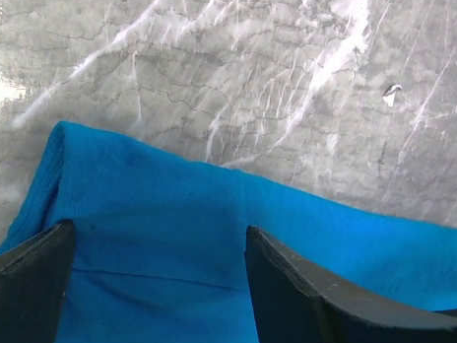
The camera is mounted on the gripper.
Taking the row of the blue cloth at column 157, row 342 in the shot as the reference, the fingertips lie above it.
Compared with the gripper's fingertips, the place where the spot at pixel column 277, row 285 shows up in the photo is lower.
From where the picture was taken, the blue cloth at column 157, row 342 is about 0.170 m away.
